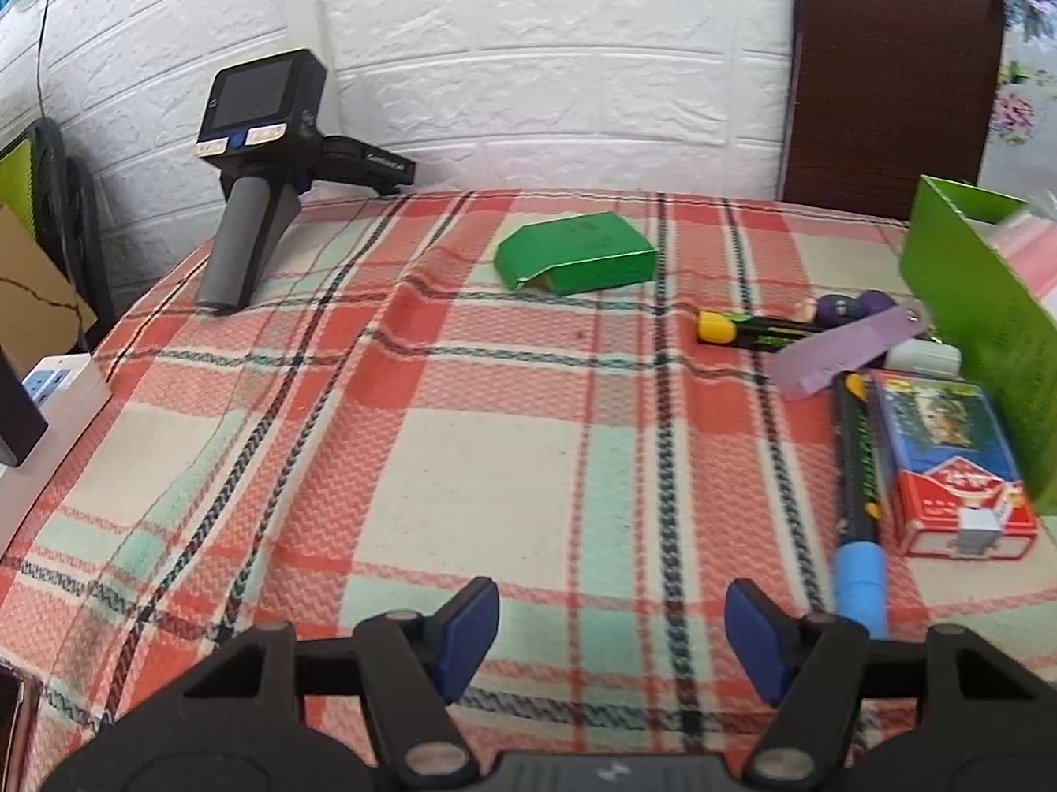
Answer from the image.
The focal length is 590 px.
(1) Using the green box at 583,252 as the origin, is the checked cloth at 398,426 up or down along the image's vertical axis?
Solution: down
(2) In terms of the image's left and right, which way does the checked cloth at 398,426 go to reach the green box at 583,252?
Solution: right
